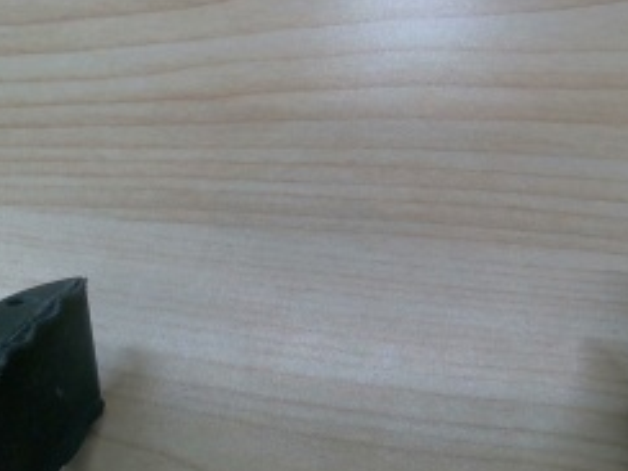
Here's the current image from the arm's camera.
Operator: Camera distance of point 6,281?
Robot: roughly 10.6 centimetres
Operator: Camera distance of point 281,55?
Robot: roughly 13.4 centimetres
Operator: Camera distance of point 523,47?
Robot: roughly 13.5 centimetres
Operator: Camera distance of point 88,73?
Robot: roughly 13.2 centimetres
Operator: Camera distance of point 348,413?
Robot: roughly 9.4 centimetres
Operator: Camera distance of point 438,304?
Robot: roughly 10.3 centimetres
